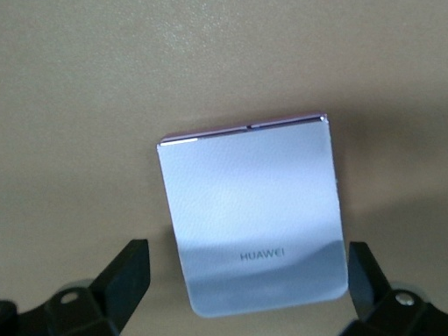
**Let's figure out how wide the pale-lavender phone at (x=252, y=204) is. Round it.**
Approximately 7 cm

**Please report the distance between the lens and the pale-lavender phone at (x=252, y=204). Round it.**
Approximately 14 cm

